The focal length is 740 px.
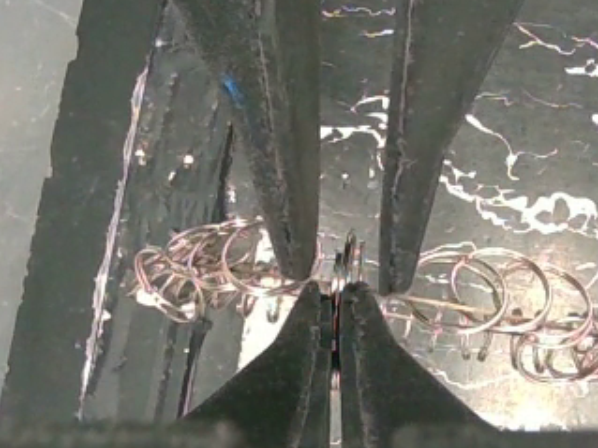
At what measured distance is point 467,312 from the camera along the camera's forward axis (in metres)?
0.443

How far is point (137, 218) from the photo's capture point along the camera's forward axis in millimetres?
487

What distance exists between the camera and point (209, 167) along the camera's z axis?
48.5cm

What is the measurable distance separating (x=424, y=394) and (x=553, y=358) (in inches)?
14.97

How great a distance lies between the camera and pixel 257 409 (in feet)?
0.277

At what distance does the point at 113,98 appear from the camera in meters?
0.497

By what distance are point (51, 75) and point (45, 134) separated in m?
0.040

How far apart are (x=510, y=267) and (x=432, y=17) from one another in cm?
36.3

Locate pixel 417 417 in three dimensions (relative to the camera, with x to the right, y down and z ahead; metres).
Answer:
(0.013, 0.021, 0.082)

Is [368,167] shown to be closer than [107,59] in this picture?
Yes

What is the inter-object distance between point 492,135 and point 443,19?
36.8cm

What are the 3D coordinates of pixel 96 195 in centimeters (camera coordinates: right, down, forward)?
(-13.2, -1.9, 49.2)

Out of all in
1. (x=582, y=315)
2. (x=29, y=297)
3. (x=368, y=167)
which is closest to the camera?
(x=582, y=315)

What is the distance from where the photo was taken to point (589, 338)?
0.435m

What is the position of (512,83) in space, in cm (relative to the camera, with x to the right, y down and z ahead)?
(13.4, -8.8, 45.1)

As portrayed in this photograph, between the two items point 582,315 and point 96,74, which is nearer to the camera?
point 582,315

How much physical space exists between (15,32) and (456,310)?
35.2cm

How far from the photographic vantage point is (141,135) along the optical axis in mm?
492

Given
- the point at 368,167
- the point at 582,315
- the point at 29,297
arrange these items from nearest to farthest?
the point at 582,315
the point at 368,167
the point at 29,297

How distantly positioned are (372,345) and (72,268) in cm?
41.4

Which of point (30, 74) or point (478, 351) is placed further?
point (30, 74)

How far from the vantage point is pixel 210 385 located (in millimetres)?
471

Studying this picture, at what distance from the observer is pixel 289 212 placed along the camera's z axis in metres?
0.131
